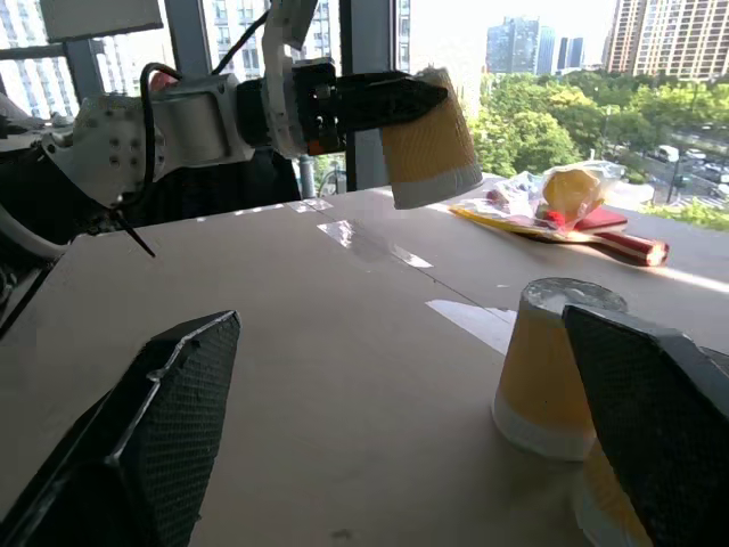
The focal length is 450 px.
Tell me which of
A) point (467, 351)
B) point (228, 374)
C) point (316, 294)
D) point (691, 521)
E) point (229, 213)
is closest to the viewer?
point (691, 521)

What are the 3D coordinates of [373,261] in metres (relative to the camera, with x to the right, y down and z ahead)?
(0.019, -0.016, 0.527)

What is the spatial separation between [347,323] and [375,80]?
20.0cm

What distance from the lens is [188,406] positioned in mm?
75

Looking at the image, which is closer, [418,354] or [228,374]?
[228,374]

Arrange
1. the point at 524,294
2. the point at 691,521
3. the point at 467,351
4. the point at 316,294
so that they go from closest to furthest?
the point at 691,521, the point at 524,294, the point at 467,351, the point at 316,294

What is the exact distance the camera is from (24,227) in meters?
0.280

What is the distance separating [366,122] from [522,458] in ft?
0.745

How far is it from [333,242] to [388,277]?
0.135 metres

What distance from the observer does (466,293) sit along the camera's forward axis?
439 mm

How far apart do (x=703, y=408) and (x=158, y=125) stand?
1.035ft

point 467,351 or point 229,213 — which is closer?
point 467,351

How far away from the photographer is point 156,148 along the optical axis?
0.294m

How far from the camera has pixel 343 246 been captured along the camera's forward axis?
0.577m

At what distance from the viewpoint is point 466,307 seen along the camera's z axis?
16.31 inches

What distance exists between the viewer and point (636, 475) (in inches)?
2.97

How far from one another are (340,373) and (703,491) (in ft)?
0.927

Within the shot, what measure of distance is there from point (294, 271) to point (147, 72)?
0.874ft

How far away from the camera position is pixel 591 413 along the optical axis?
0.092 metres

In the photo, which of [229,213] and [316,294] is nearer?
[316,294]

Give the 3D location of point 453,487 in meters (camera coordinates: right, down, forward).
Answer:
(0.052, 0.112, 0.239)

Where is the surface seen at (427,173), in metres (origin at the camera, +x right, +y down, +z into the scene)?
(0.049, -0.070, 0.313)

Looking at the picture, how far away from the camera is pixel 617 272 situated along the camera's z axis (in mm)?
463
